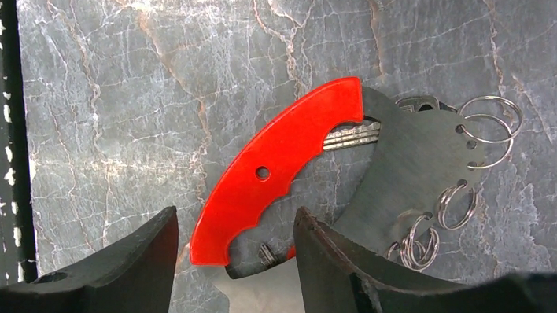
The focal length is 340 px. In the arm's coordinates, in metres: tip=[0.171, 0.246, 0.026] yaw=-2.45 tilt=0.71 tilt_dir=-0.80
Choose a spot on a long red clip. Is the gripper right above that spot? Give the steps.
Long red clip: at (264, 167)
Spot straight below the gripper: (237, 203)
Error right in the image ~ 0.013 m
Error up in the image ~ 0.017 m
Image right, in the arm's axes = (cos(yaw), sin(yaw)) = (cos(-2.45), sin(-2.45)) = (-0.770, -0.638)
Image up, in the arm's axes = (-sin(yaw), cos(yaw)) = (0.638, -0.770)
Move = error right * image right + error up * image up = 0.013 * (-0.770, -0.638) + 0.017 * (0.638, -0.770) = (0.001, -0.021) m
Target = tip + move = (0.171, 0.246) + (0.001, -0.021) = (0.172, 0.225) m
Length of the move = sqrt(0.001**2 + (-0.021)**2) = 0.021 m
Lined up (within 0.02 m)? 0.021 >= 0.02, so no
